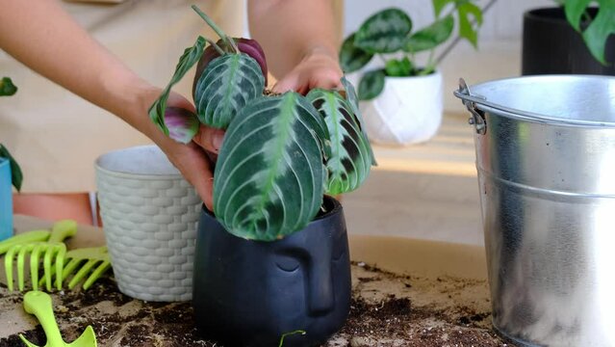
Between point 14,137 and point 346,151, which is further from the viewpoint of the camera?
point 14,137

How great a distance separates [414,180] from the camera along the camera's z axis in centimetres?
210

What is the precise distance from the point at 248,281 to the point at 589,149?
0.30 m

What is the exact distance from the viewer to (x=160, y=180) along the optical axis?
89cm

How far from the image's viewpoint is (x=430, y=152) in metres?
2.21

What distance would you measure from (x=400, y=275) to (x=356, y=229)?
0.91 meters

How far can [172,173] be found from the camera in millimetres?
895

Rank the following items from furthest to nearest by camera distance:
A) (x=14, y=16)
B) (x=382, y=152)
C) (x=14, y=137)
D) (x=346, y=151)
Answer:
(x=382, y=152)
(x=14, y=137)
(x=14, y=16)
(x=346, y=151)

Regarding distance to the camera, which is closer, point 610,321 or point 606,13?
point 610,321

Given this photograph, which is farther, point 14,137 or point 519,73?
point 519,73

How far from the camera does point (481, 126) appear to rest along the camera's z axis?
2.68 ft

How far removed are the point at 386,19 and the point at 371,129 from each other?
1.05 feet

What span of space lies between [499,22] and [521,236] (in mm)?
1799

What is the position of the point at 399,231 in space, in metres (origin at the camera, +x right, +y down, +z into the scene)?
(0.19, 0.12, 1.89)

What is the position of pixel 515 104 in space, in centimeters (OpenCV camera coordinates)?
(21, -7, 90)

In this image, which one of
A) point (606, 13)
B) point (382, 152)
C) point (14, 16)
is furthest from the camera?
point (382, 152)

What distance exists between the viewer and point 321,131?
2.30 ft

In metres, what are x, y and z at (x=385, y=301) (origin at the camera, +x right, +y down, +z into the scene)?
(0.08, 0.13, 0.92)

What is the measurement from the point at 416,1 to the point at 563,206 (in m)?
1.83

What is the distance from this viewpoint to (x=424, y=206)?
2.00 metres

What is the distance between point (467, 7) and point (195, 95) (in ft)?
4.95

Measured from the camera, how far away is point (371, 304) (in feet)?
3.01

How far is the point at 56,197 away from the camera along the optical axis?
56.3 inches
